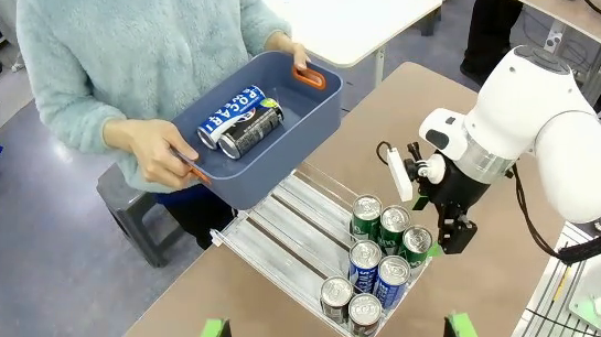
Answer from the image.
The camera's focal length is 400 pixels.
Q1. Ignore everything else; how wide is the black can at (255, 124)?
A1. 2.0 in.

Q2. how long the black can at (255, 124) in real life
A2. 4.9 in.

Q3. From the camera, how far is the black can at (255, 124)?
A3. 25.5 in.

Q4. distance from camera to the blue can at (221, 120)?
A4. 25.8 in.

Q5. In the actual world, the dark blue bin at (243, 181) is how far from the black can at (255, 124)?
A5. 4.8 in.

